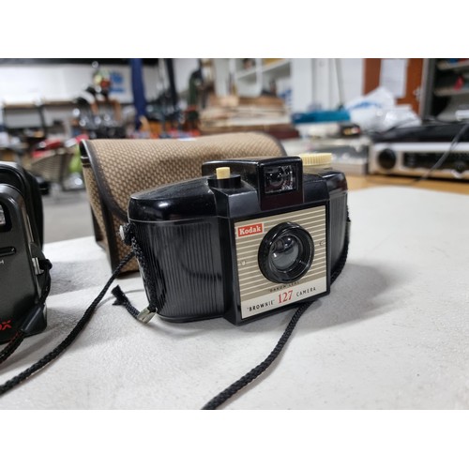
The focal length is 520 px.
### Distance from camera: which is greater, the brown tweed camera case @ (152,172) or the camera front panel @ (281,260)?
the brown tweed camera case

### i need the depth for the black bakelite camera @ (242,238)
approx. 0.233m

### Can you tell if the camera lens @ (285,253) is more than 0.1m away from the camera?
yes

